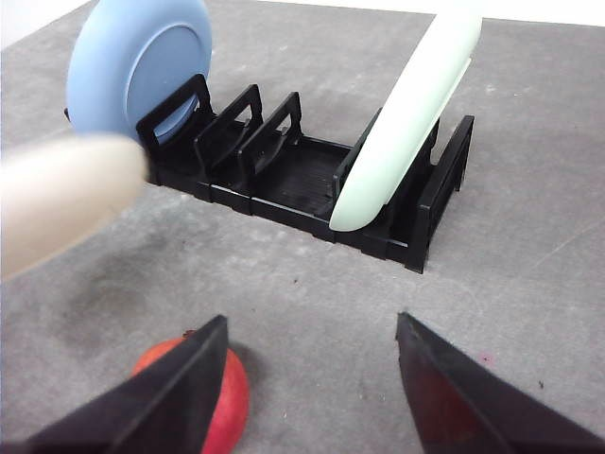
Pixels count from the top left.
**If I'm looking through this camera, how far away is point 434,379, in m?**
That's 0.093 m.

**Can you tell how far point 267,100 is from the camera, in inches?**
About 22.1 in.

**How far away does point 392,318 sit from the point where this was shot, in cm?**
Depth: 33.3 cm.

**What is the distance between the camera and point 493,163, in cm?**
Around 43.2 cm.

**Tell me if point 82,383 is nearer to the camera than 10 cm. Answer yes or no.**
No

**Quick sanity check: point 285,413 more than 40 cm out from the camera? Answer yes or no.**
No

